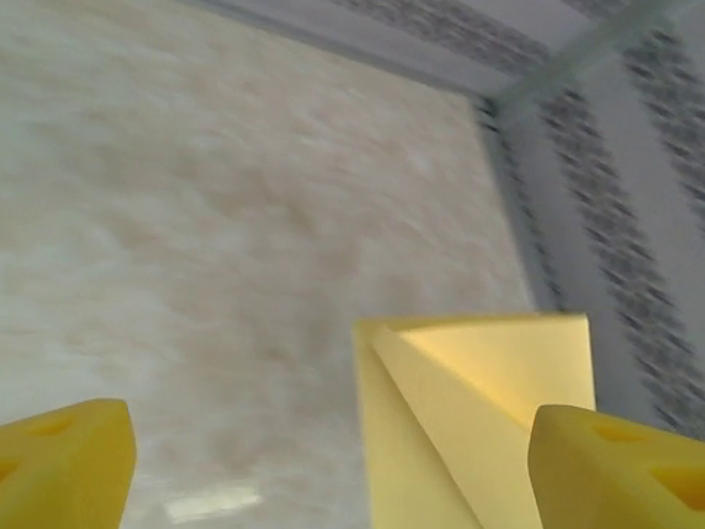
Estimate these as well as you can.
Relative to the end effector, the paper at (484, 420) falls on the right.
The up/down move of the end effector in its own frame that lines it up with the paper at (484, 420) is 80 mm down.
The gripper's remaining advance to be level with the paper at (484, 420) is 82 mm.
